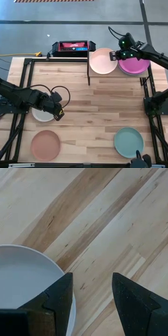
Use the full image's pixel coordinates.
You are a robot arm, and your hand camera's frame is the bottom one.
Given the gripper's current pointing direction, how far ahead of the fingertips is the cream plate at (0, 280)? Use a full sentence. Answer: Along the gripper's pointing direction, the cream plate at (0, 280) lies ahead of the fingertips by 10.2 centimetres.
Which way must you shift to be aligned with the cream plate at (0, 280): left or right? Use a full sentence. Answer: To line up with the cream plate at (0, 280), the gripper must shift left.
